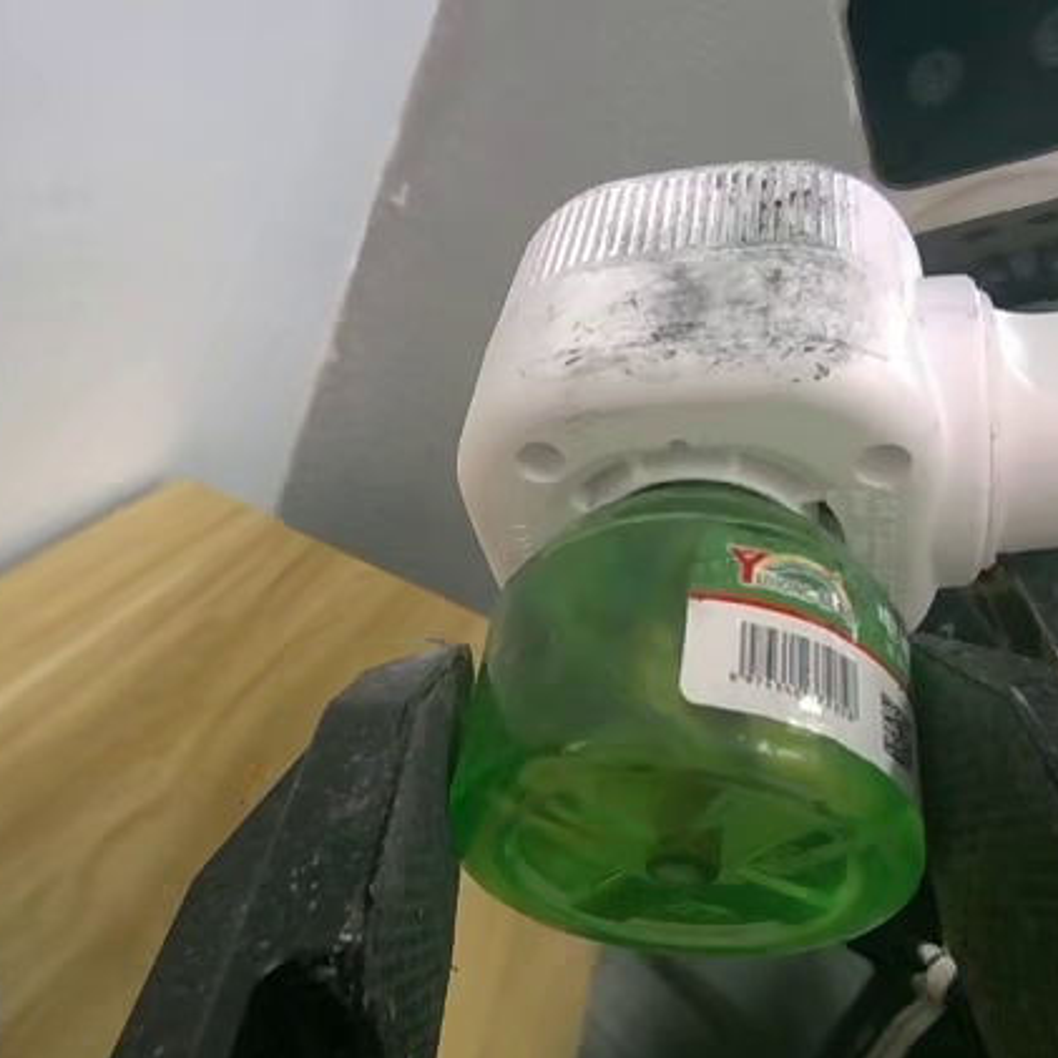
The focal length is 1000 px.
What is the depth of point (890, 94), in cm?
14.9
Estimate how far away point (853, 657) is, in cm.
8.3
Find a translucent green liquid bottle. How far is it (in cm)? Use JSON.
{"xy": [687, 777], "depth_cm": 7.8}
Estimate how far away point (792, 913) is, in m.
0.091
